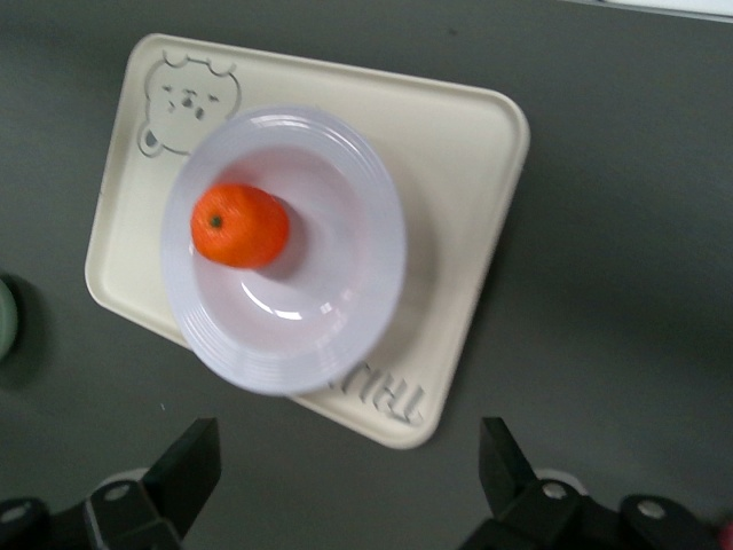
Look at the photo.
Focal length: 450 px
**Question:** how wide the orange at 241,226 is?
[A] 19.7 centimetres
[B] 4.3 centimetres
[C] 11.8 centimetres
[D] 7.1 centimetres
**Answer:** D

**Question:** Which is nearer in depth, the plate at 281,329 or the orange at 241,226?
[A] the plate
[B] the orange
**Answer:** B

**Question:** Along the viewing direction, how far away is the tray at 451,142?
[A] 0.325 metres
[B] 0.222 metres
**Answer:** A

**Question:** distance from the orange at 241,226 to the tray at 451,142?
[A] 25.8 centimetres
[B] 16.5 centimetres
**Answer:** B

